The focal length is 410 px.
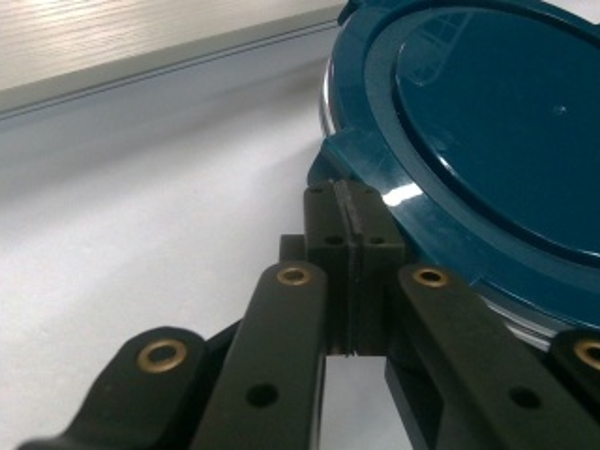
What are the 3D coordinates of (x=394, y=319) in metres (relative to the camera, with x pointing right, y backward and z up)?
(0.019, -0.079, -0.018)

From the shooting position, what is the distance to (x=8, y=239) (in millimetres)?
146

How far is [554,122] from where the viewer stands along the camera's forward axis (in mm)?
146

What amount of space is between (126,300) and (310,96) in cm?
13.5

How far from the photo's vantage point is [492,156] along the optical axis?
0.126 m

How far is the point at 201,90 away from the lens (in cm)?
20.2

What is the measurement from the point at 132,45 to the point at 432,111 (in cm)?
14.0

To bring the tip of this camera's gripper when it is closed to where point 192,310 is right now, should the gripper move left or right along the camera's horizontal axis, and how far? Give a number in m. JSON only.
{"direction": "left", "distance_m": 0.051}

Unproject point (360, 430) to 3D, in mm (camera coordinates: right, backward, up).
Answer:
(20, -132, -67)

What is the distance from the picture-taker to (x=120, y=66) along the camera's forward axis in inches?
7.25

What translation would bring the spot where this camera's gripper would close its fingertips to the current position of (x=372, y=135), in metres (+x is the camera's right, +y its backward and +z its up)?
(0.009, -0.010, 0.029)

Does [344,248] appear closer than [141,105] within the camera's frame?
Yes

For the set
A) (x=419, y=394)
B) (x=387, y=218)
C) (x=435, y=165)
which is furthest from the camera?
(x=435, y=165)

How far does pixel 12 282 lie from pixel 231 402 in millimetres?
124

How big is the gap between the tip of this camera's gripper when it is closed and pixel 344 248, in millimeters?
27

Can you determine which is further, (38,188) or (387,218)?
(38,188)

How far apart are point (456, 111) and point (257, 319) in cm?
10.9

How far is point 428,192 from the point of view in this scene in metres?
0.112

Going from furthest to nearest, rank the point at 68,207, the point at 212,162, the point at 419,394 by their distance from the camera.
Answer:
the point at 212,162, the point at 68,207, the point at 419,394

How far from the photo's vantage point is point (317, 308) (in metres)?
0.069

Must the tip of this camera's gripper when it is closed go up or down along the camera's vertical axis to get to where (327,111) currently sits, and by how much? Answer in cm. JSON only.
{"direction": "up", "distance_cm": 4.0}

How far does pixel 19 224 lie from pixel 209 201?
68mm

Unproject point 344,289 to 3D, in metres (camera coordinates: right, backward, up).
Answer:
(0.009, -0.086, -0.014)

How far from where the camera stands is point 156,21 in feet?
0.659

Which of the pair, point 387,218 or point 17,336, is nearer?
point 387,218

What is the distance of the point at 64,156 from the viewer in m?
0.168

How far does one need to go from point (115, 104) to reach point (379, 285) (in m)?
0.159
